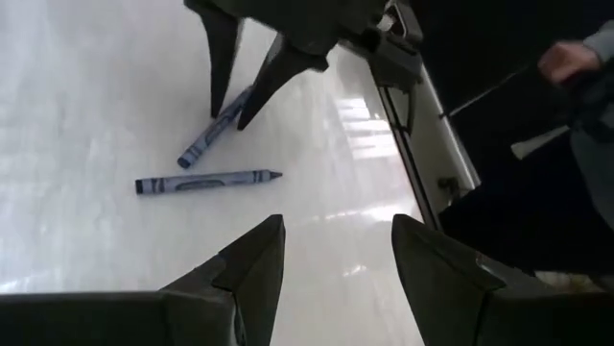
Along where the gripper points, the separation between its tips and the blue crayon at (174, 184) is 9 cm.
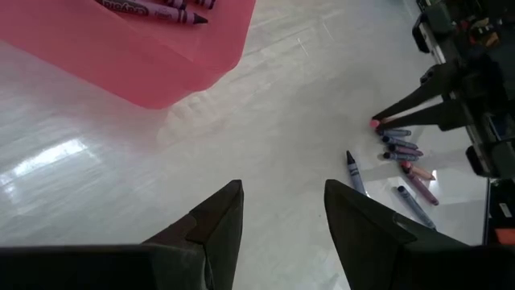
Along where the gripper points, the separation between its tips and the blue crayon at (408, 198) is 18 cm.
